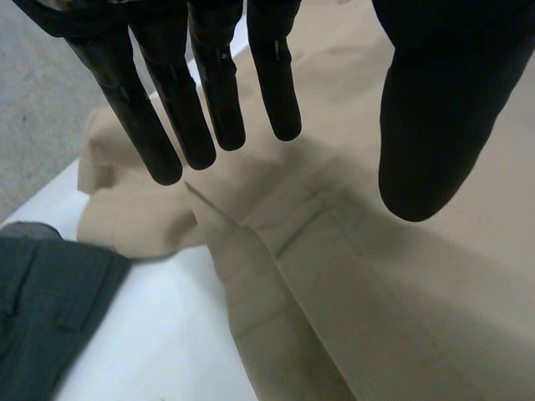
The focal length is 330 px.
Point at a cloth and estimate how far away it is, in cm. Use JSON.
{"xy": [60, 284], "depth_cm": 22.0}
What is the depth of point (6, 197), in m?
0.562
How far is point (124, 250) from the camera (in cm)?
24.2
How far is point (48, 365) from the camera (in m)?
0.197
